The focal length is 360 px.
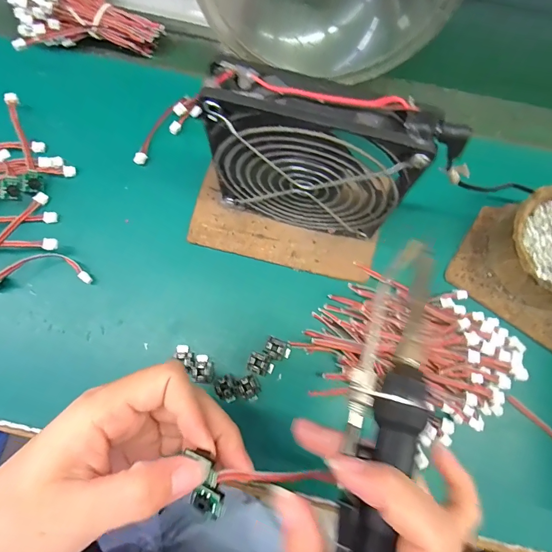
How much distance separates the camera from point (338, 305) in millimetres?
271

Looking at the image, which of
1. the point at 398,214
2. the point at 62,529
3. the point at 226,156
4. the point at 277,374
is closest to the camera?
the point at 62,529

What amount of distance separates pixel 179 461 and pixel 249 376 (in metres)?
0.10

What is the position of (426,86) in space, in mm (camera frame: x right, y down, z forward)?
(135, -170, 327)

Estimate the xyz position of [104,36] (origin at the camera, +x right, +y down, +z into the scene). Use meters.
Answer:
(-0.147, -0.205, 0.311)

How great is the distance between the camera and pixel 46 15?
292 millimetres

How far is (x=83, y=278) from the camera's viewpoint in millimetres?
268

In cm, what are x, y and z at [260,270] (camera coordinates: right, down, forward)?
(-1.2, -0.4, 27.9)

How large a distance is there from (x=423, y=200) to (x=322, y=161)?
13.9 centimetres

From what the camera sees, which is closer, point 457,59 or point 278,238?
point 278,238

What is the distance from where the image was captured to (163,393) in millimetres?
165

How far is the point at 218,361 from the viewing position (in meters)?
0.26

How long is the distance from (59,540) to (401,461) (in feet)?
0.45

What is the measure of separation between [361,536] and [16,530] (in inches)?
5.41

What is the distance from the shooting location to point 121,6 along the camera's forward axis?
32.6 centimetres

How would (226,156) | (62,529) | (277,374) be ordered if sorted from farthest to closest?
(277,374)
(226,156)
(62,529)

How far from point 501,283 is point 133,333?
279 millimetres

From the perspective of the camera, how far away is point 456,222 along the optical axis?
29.6cm

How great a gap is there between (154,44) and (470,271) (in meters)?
0.33

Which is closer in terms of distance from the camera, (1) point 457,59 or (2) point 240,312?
(2) point 240,312

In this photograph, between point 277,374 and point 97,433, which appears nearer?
point 97,433

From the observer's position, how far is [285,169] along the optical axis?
215 millimetres

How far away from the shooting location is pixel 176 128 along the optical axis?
0.990ft
